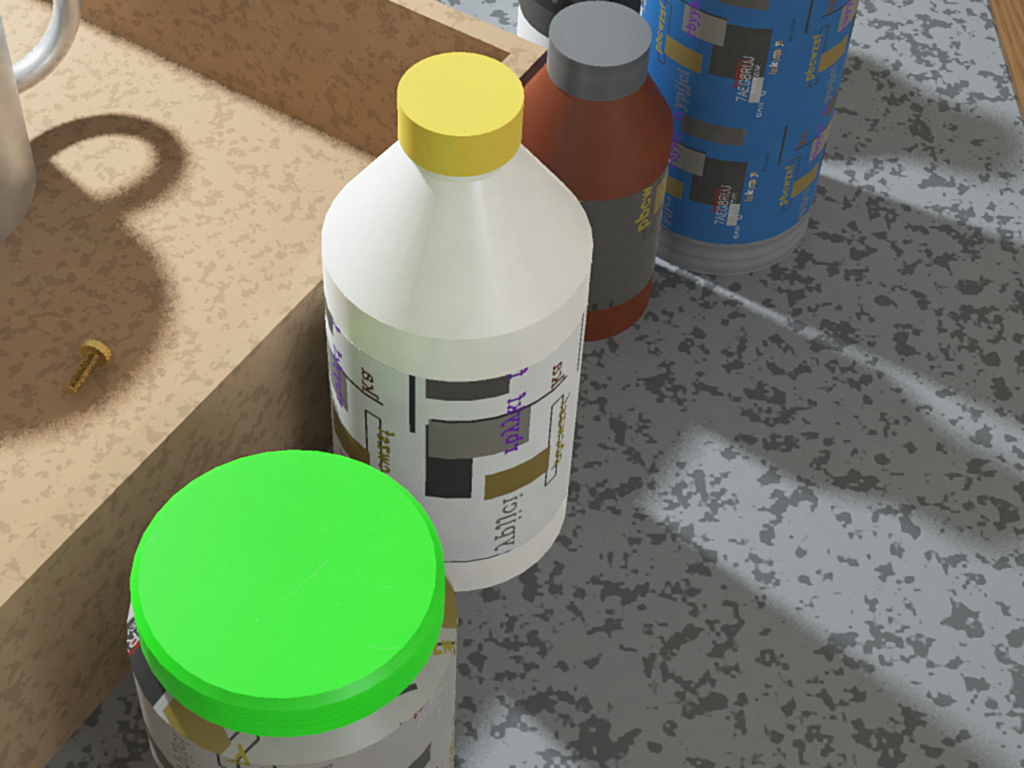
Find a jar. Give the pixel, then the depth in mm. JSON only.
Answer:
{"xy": [294, 621], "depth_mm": 389}

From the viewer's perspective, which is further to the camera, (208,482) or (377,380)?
(377,380)

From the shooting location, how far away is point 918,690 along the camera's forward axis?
0.511m

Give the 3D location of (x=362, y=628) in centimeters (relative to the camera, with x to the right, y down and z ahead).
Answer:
(-3.2, 5.3, 38.8)

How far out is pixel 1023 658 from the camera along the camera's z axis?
519 millimetres

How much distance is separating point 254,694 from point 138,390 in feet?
0.690

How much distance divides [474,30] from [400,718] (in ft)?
0.850

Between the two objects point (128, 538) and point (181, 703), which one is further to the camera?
point (128, 538)

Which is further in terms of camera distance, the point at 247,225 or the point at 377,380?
the point at 247,225

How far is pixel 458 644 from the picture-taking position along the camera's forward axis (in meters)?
0.515

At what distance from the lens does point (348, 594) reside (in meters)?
0.394

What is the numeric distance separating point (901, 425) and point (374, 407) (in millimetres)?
190

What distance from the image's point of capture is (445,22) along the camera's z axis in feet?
1.893

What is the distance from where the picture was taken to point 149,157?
636mm

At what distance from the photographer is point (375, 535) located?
404 mm

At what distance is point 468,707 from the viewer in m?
0.502

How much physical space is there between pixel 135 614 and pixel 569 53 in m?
0.217

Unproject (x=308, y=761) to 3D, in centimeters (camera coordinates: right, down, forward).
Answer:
(-4.4, 8.2, 38.9)
